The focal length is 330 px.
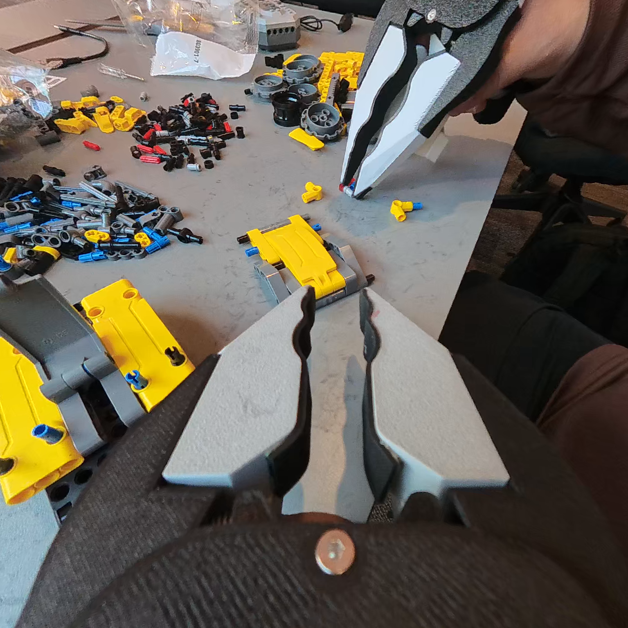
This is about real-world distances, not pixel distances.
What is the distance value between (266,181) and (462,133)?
0.207 meters

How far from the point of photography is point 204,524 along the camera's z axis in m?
0.058

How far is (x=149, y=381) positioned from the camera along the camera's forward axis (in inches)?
5.59

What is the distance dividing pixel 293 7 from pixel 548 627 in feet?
2.518

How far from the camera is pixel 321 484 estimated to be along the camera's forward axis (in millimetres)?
145

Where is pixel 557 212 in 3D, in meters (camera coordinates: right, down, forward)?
(0.779, -0.321, 0.994)

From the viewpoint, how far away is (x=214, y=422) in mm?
76

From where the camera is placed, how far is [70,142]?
317 mm

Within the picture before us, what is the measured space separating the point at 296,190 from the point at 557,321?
27.6cm

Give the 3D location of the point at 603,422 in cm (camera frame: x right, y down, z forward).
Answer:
(18.2, 6.8, 19.0)

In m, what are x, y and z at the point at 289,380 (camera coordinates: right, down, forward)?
(-0.006, 0.017, 0.086)

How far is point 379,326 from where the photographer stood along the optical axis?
104mm

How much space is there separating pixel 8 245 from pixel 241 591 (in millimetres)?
277

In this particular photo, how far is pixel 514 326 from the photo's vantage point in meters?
0.299

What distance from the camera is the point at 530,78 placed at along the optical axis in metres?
0.227

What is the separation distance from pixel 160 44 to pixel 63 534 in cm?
49.9

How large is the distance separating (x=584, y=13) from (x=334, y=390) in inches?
10.75

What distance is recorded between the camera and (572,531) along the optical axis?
51 mm
